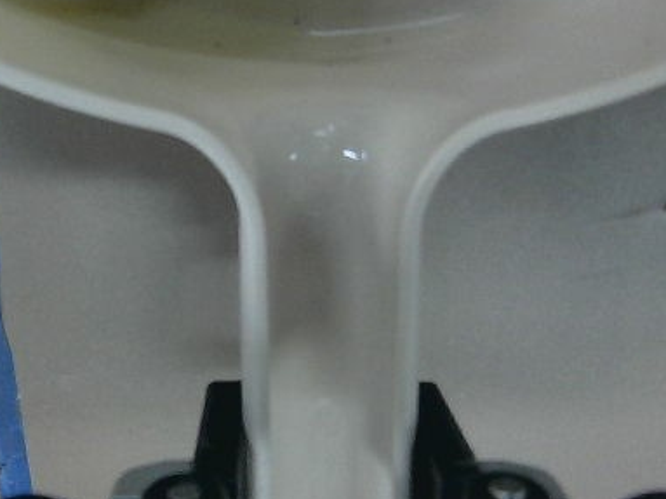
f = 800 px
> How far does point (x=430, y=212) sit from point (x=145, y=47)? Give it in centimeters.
9.3cm
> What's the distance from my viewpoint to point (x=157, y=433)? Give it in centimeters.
23.2cm
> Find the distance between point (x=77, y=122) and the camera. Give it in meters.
0.203m
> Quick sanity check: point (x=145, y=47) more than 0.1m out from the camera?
yes
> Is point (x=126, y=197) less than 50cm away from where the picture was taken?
yes
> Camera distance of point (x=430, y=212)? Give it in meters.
0.224m
